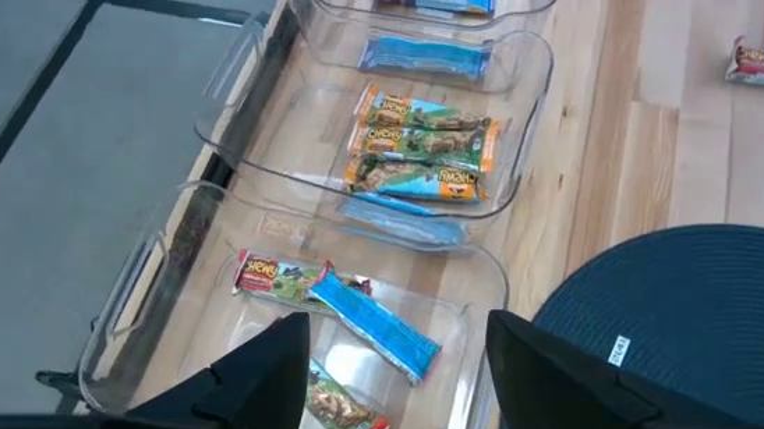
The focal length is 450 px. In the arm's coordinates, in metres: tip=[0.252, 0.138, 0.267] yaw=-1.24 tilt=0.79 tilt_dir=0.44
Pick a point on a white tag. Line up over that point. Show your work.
White tag: at (622, 346)
Going straight down, the gripper lands at: (414, 425)
Error right in the picture ≈ 0.168 m
Error up in the picture ≈ 0.056 m
Picture right, in the arm's axes = (cos(yaw), sin(yaw)) = (cos(-1.24), sin(-1.24)) = (0.325, -0.946)
Picture up, in the arm's axes = (-sin(yaw), cos(yaw)) = (0.946, 0.325)
Move = error right * picture right + error up * picture up = 0.168 * (0.325, -0.946) + 0.056 * (0.946, 0.325) = (0.108, -0.141) m
Target = tip + move = (0.252, 0.138) + (0.108, -0.141) = (0.360, -0.003) m
Distance to move = sqrt(0.108^2 + (-0.141)^2) = 0.178 m
Lined up to begin with (within 0.02 m)? 0.178 >= 0.02, so no
